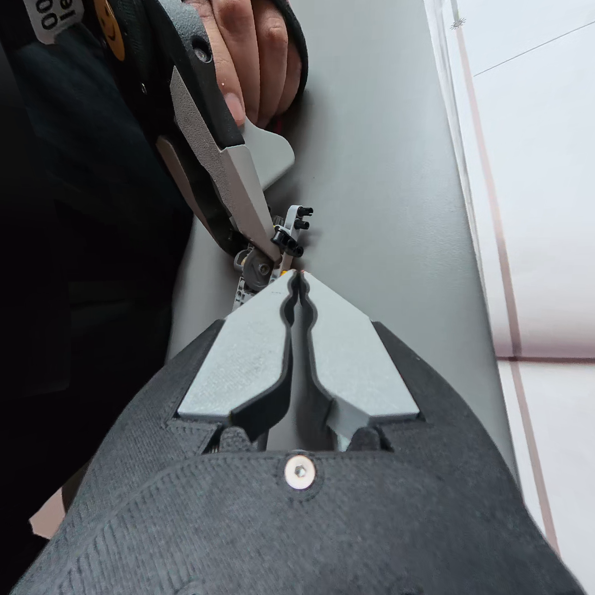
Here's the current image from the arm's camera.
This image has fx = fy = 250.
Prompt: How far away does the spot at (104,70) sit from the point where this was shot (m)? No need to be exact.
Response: 0.22 meters or so.

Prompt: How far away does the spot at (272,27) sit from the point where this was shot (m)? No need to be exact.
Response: 0.14 meters or so.

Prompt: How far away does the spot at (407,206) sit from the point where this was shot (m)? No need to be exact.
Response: 0.13 meters or so.

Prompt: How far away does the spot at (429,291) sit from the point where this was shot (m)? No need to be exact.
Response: 0.11 meters or so.

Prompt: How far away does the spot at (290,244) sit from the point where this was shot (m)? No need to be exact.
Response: 0.15 meters or so.

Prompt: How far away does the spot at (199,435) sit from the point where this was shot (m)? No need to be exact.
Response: 0.06 meters or so.

